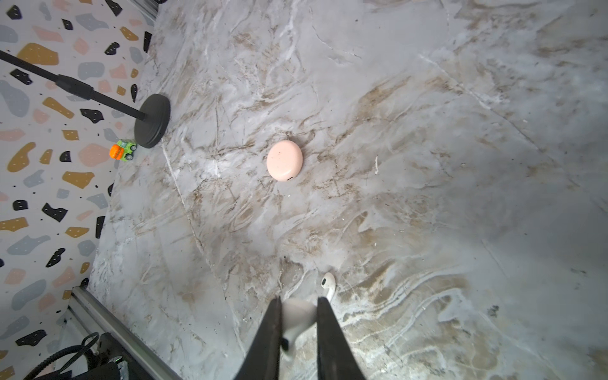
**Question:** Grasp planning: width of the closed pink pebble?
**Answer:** 0.049 metres

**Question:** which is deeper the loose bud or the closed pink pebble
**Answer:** the closed pink pebble

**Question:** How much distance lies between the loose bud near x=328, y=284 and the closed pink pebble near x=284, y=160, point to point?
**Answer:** 0.140 metres

